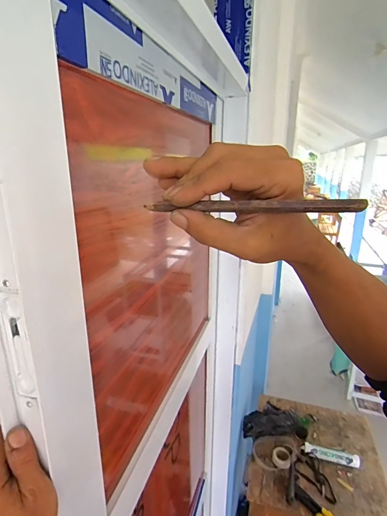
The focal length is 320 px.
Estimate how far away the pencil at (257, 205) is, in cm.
23.1
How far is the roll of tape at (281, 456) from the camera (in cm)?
136.3
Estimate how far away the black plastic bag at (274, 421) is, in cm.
149.5
